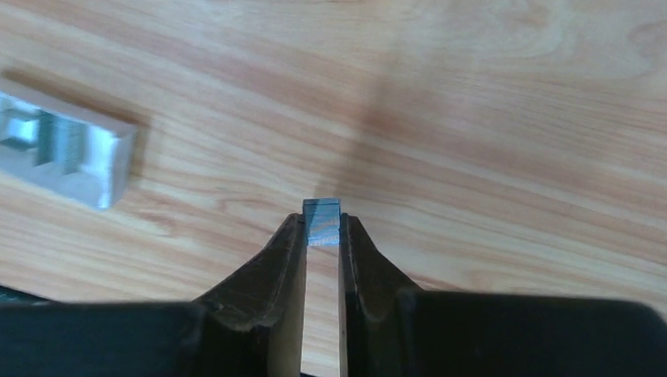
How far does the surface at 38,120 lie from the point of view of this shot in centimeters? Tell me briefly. I'd say 14.7 cm.
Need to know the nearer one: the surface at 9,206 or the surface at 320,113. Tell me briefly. The surface at 320,113 is closest.
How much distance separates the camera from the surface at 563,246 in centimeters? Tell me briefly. 16.7 cm or so.
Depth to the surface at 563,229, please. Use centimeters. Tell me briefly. It's roughly 16.3 cm from the lens.
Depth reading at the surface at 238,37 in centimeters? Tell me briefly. 14.0 cm.
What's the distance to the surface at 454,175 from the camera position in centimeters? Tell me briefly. I'd estimate 15.7 cm.
